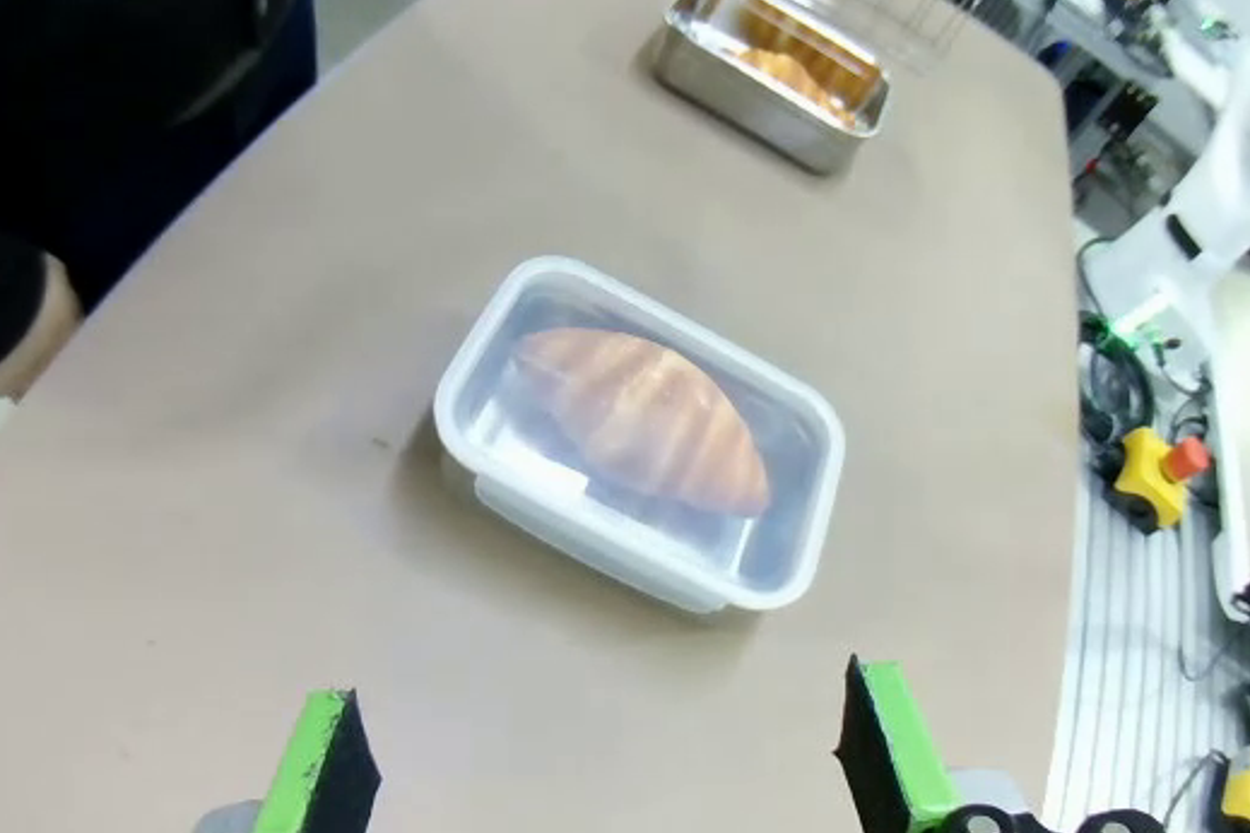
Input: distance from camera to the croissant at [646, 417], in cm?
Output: 42.0 cm
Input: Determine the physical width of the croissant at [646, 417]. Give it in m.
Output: 0.072 m
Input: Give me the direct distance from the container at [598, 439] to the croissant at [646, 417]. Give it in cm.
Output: 2.5 cm
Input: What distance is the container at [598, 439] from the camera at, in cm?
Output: 42.0 cm
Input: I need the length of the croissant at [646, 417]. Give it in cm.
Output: 13.9 cm
